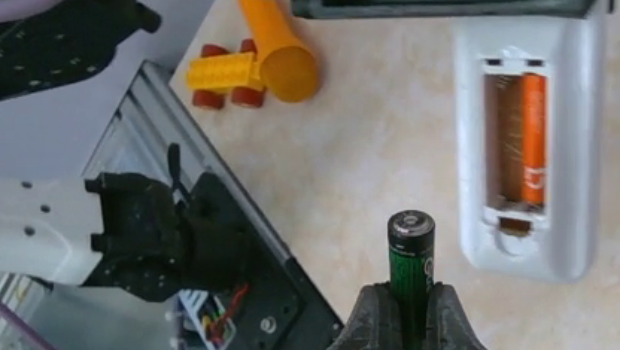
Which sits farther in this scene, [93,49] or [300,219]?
[300,219]

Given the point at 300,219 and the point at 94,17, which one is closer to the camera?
the point at 94,17

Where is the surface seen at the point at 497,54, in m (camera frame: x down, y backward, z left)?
(-0.038, -0.197, -0.059)

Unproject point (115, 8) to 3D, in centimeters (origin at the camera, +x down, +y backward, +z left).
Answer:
(-6.7, -28.0, 7.6)

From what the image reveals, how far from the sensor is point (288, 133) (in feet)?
1.975

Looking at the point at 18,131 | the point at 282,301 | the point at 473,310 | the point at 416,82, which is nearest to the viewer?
the point at 473,310

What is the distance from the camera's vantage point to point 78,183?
1.654ft

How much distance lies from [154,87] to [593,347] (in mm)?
581

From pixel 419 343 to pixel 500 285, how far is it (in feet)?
1.059

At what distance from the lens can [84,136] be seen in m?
0.831

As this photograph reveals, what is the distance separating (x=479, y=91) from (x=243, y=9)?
1.495ft

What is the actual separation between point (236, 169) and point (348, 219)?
16.2 cm

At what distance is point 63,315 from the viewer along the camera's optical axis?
2.704 feet

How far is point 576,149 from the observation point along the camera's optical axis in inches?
7.58

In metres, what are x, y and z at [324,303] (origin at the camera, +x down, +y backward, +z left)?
(0.105, -0.531, -0.013)

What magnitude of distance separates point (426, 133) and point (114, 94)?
1.524 feet

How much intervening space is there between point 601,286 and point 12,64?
0.325 metres

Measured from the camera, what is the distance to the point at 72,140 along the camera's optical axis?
0.827 meters

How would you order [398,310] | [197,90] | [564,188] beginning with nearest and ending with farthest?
[398,310]
[564,188]
[197,90]

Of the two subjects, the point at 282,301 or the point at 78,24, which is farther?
the point at 282,301

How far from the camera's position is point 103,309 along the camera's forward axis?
76.1 centimetres

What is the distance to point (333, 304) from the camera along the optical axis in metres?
0.521

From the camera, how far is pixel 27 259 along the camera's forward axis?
1.563 ft
